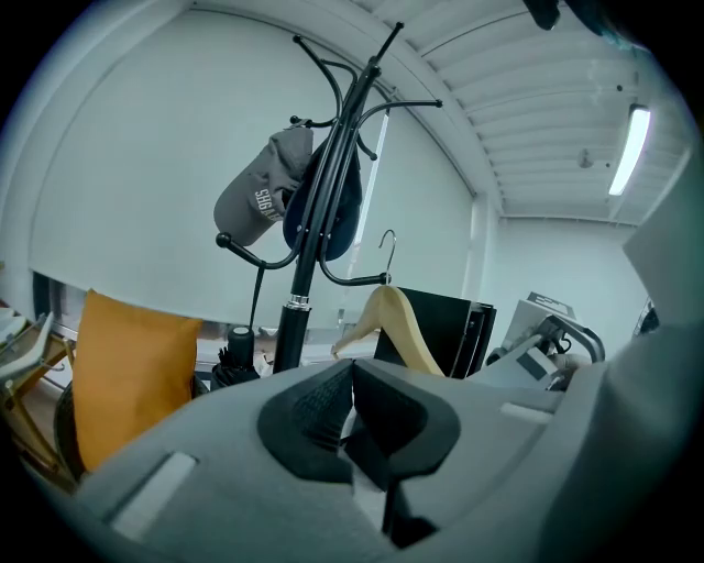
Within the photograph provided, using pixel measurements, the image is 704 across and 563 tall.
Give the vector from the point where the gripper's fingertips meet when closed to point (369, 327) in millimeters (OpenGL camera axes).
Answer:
(14, -8, -102)

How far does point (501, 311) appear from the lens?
214.8 cm

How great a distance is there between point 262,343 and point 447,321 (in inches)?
39.73

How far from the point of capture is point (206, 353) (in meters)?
0.735

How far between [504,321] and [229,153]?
3.569 meters

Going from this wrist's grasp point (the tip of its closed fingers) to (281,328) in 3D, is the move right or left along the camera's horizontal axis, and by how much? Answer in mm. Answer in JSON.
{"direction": "left", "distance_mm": 129}

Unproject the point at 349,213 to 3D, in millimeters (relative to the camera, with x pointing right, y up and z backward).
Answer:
(-6, 137, -328)

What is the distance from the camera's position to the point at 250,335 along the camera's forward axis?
219 millimetres

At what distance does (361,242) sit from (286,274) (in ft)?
1.456

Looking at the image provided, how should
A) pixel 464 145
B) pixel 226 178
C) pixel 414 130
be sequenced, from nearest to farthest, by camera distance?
pixel 226 178
pixel 414 130
pixel 464 145

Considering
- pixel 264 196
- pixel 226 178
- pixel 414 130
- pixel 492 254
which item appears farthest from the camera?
pixel 492 254

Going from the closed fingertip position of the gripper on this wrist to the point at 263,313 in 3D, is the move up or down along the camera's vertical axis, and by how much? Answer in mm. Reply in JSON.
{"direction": "down", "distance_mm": 94}

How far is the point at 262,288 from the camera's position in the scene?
0.650 m

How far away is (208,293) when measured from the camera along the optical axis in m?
0.526

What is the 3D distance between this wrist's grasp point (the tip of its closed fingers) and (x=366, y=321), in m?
0.104

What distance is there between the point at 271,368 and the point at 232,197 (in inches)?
27.36

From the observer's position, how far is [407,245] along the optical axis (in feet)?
3.793

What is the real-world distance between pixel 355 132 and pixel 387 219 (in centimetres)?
77.5

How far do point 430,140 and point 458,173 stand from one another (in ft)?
2.136

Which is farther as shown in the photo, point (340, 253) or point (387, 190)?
point (387, 190)

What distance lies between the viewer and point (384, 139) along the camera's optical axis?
924 mm

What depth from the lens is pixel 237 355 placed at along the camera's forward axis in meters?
0.204

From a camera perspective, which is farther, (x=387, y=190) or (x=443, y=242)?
(x=443, y=242)

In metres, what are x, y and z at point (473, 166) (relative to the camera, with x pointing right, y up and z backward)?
(1.491, 1.397, -1.532)

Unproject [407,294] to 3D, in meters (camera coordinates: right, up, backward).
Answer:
(0.238, -0.061, -0.691)

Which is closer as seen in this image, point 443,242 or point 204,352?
point 204,352

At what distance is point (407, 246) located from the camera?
115.8cm
